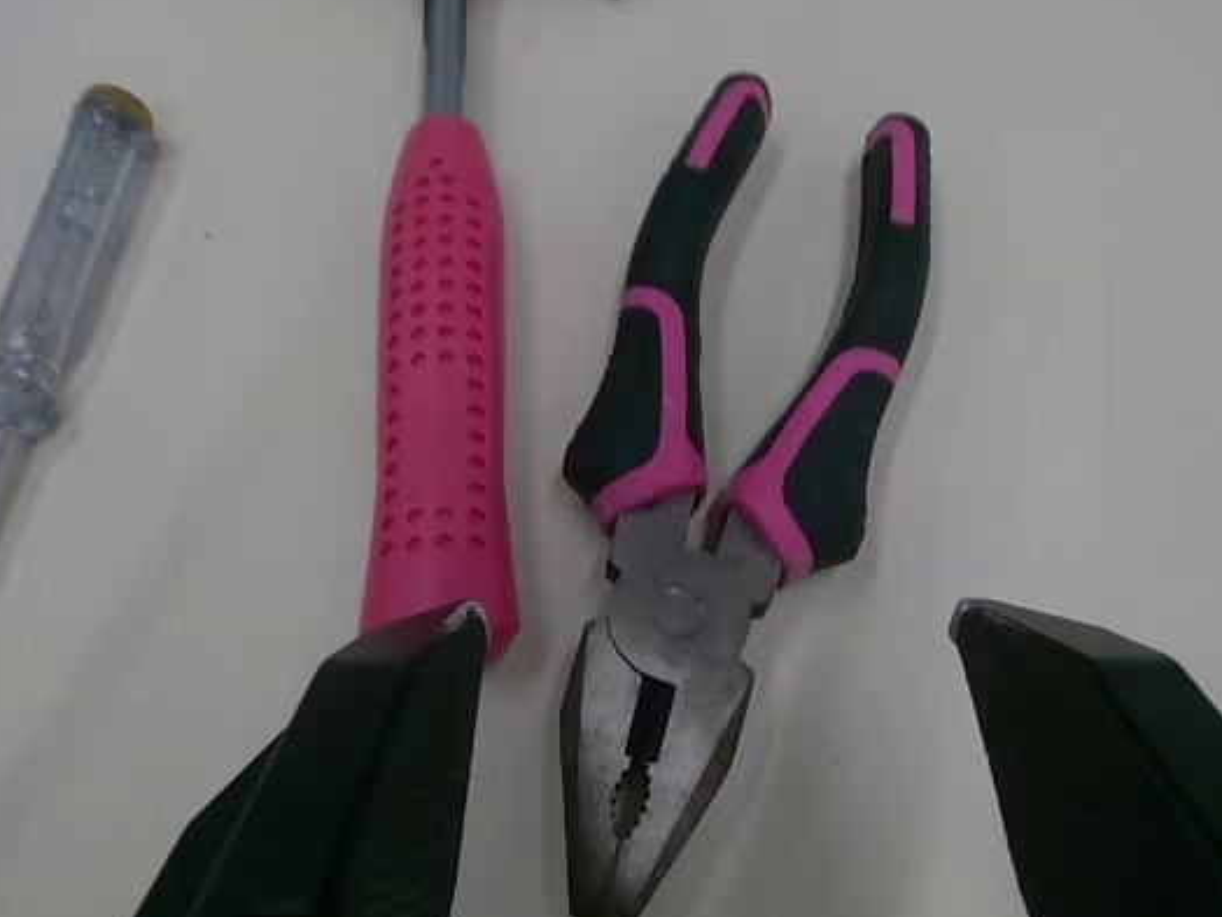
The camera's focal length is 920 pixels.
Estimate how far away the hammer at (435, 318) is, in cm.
14.6
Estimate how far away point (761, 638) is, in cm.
14.5
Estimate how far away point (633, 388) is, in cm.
14.3
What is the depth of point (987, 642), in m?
0.096
